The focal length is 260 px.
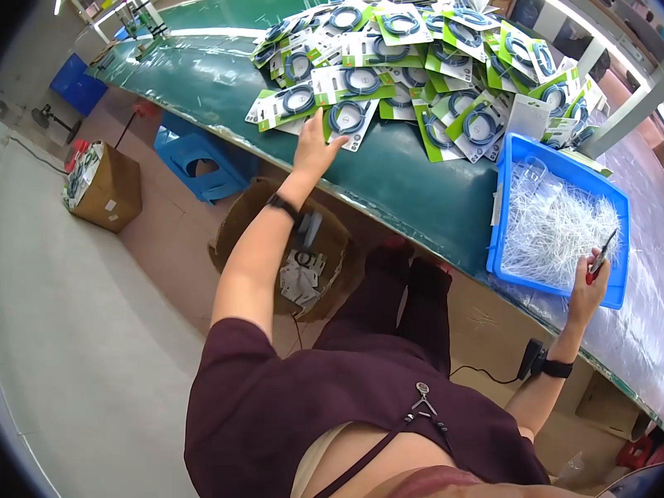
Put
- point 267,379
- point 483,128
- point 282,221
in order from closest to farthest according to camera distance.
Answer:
point 267,379 < point 282,221 < point 483,128

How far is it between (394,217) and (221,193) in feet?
3.37

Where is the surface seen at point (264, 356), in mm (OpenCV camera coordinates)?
(-67, 106, 228)

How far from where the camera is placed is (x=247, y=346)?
23.6cm

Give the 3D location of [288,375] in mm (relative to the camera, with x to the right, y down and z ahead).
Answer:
(-41, 116, 212)

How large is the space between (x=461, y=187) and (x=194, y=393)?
555mm

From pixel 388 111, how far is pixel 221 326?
1.732 feet

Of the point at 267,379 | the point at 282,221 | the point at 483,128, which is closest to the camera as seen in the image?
the point at 267,379

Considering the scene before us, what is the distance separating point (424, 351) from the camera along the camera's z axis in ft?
1.69

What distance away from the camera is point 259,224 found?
14.86 inches

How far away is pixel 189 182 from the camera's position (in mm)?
1113

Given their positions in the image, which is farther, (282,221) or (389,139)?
(389,139)

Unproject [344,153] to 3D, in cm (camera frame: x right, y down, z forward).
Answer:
(2.6, -20.4, 51.7)

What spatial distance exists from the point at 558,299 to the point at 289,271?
1.03 m

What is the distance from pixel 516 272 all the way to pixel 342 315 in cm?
44.0

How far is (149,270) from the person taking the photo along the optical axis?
1.28 m

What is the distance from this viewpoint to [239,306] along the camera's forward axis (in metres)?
0.31

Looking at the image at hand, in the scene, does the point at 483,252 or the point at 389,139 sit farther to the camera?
the point at 389,139

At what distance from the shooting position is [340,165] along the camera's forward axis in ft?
1.68

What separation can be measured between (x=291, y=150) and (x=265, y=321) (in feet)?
1.23

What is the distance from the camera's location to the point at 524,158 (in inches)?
15.96

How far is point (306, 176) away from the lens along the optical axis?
0.42m

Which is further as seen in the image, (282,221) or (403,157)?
(403,157)
